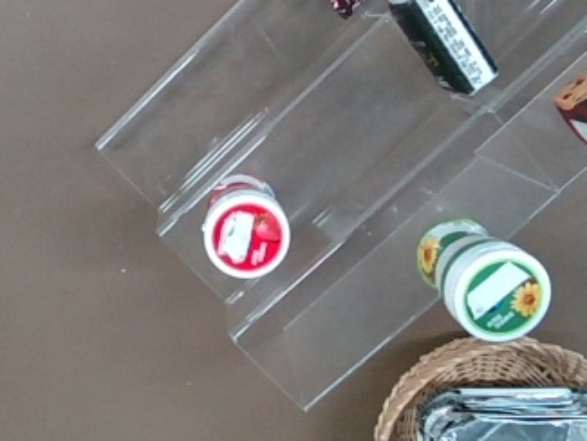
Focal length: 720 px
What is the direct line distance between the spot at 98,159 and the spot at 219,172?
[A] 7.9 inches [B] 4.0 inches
[B]
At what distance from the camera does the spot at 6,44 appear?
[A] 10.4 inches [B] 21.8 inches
[B]
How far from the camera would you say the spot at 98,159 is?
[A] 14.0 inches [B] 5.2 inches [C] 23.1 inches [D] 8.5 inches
[C]
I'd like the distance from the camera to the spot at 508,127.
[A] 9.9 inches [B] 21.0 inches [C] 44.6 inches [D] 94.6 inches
[B]
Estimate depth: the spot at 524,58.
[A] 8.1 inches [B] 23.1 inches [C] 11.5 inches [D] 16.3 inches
[B]
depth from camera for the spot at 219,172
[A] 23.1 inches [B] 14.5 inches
[A]
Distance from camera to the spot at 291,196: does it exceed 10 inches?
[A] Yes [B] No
[A]
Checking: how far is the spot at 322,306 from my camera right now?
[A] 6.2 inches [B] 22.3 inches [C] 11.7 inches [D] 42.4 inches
[B]
